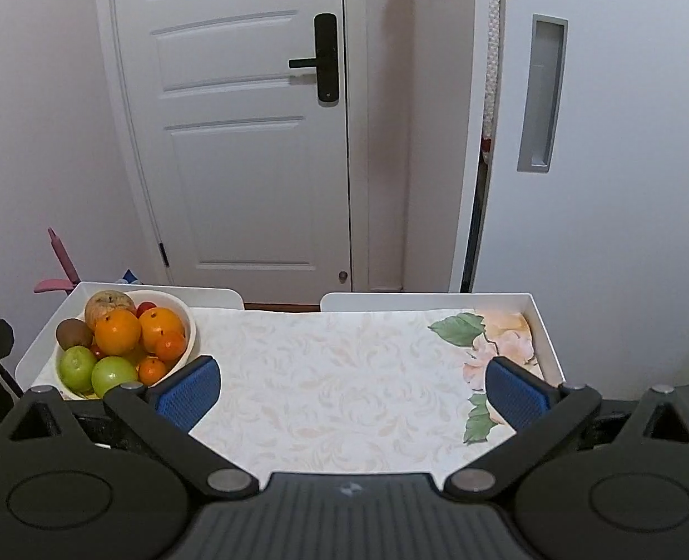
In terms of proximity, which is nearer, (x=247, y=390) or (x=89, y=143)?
(x=247, y=390)

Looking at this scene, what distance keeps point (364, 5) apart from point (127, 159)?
3.218 feet

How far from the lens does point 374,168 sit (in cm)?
132.8

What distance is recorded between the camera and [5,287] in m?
0.796

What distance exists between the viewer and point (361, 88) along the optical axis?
1.168m

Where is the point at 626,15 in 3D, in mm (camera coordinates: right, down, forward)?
(343, -316, 336)

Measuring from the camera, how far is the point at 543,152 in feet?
1.531

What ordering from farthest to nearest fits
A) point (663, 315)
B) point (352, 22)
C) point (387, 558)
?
point (352, 22) > point (663, 315) > point (387, 558)

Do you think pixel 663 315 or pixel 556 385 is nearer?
pixel 556 385

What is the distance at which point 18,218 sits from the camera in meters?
0.835

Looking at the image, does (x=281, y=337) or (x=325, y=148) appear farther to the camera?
(x=325, y=148)

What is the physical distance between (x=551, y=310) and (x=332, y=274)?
3.483ft

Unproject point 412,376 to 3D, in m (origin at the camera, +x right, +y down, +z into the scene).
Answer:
(0.077, 0.110, 0.458)

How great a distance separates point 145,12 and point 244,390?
4.132ft

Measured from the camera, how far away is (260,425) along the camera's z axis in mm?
409

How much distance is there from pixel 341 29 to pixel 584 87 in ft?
2.871

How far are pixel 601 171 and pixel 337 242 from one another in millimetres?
1110

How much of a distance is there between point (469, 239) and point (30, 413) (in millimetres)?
563

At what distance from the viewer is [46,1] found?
2.438 feet

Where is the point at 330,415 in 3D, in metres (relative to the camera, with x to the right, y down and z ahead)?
(-0.015, 0.142, 0.419)

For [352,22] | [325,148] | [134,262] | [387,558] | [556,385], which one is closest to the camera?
[387,558]

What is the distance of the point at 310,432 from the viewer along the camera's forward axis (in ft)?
1.319

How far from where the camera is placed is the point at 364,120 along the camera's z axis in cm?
123.1
